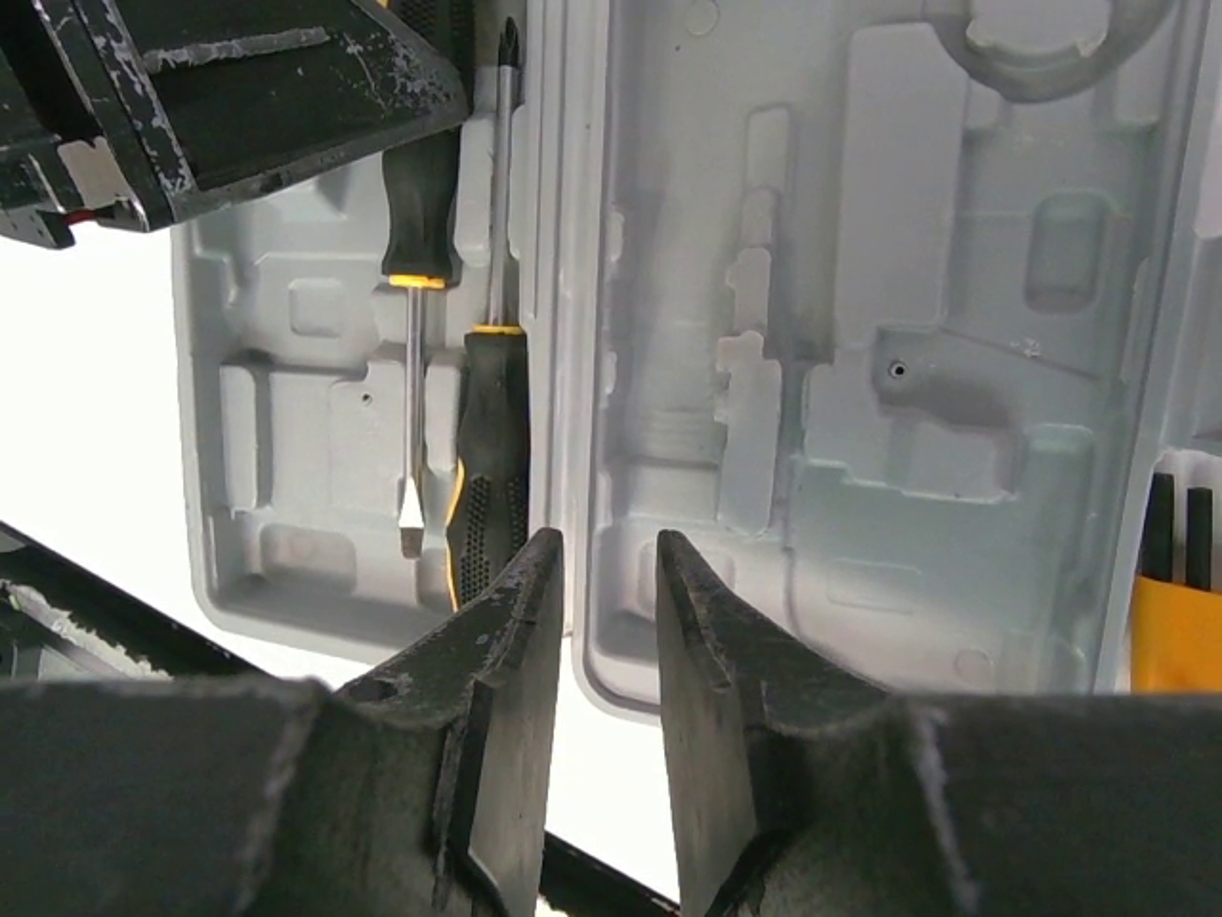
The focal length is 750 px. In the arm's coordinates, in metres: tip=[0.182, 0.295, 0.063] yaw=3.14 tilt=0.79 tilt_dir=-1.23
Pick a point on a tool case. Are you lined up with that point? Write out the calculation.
Tool case: pixel (867, 266)
Where the gripper would land, going straight down: (668, 495)
Error right in the picture ≈ 0.047 m
Error up in the picture ≈ 0.056 m
Picture right, in the arm's axes = (cos(yaw), sin(yaw)) = (cos(3.14), sin(3.14)) = (-1.000, 0.002)
Picture up, in the arm's axes = (-sin(yaw), cos(yaw)) = (-0.002, -1.000)
Move = error right × picture right + error up × picture up = 0.047 × (-1.000, 0.002) + 0.056 × (-0.002, -1.000) = (-0.047, -0.056) m
New position = tip + move = (0.182, 0.295) + (-0.047, -0.056) = (0.135, 0.239) m
Distance to move = √((-0.047)² + (-0.056)²) = 0.073 m
Lined up (within 0.02 m)? 0.073 ≥ 0.02, so no
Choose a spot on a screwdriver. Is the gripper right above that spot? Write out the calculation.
Screwdriver: pixel (485, 526)
Where the gripper would land, going straight down: (668, 495)
Error right in the picture ≈ -0.043 m
Error up in the picture ≈ -0.007 m
Picture right, in the arm's axes = (cos(yaw), sin(yaw)) = (cos(3.14), sin(3.14)) = (-1.000, 0.002)
Picture up, in the arm's axes = (-sin(yaw), cos(yaw)) = (-0.002, -1.000)
Move = error right × picture right + error up × picture up = -0.043 × (-1.000, 0.002) + (-0.007) × (-0.002, -1.000) = (0.043, 0.007) m
New position = tip + move = (0.182, 0.295) + (0.043, 0.007) = (0.225, 0.302) m
Distance to move = √(0.043² + 0.007²) = 0.044 m
Lined up (within 0.02 m)? 0.044 ≥ 0.02, so no
